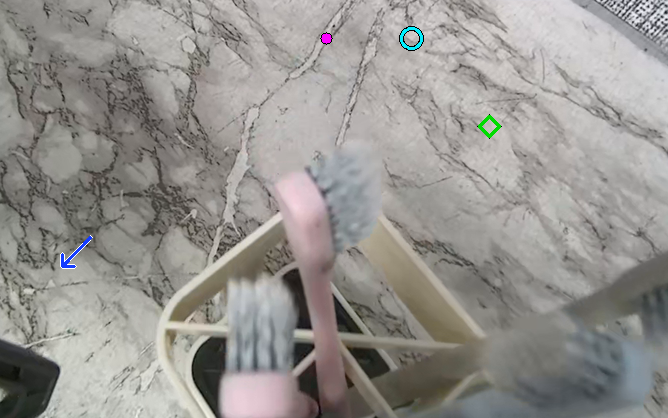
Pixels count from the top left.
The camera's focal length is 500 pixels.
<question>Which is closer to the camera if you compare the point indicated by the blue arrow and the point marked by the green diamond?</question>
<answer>the point indicated by the blue arrow</answer>
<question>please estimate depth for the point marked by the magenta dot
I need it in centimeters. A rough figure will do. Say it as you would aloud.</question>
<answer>thirty-four centimetres</answer>
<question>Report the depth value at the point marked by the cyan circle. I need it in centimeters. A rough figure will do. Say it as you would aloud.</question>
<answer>thirty-six centimetres</answer>
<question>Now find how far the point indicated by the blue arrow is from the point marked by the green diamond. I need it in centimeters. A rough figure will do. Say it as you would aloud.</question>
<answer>twenty-seven centimetres</answer>
